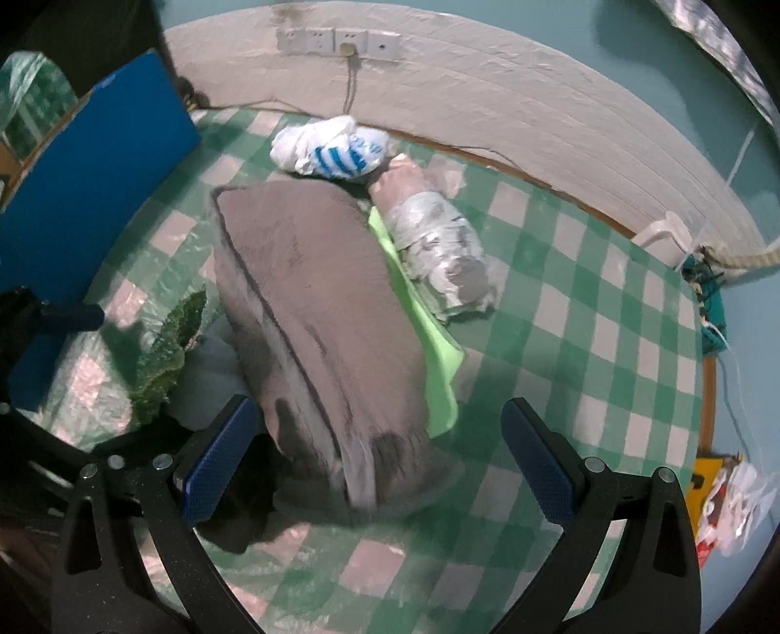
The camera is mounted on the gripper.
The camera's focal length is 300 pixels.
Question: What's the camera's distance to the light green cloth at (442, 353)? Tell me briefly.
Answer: 0.186 metres or so.

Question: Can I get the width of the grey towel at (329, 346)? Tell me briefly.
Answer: Just about 0.084 metres.

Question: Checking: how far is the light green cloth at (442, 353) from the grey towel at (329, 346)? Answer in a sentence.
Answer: The distance is about 0.079 metres.

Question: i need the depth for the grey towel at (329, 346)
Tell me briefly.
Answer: Roughly 0.139 metres.

